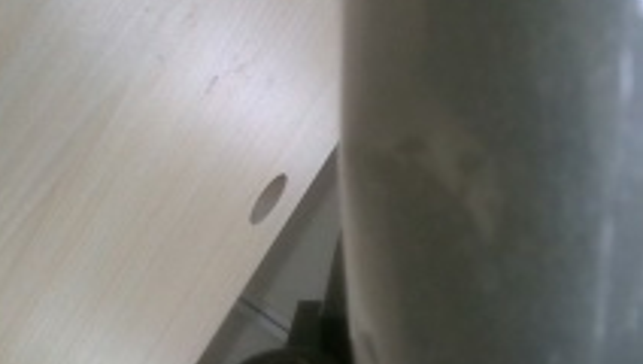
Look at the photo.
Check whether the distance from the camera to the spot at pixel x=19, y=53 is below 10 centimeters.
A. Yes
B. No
B
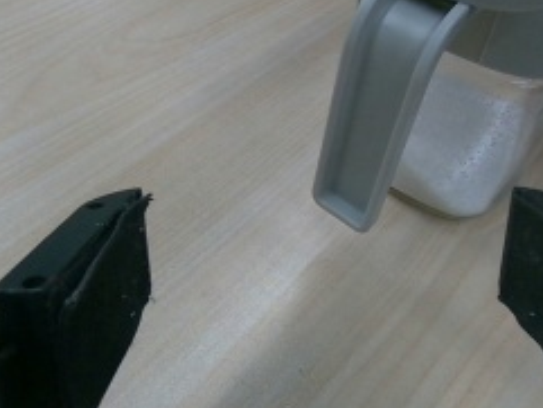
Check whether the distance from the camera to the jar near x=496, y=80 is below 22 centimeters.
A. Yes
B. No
A
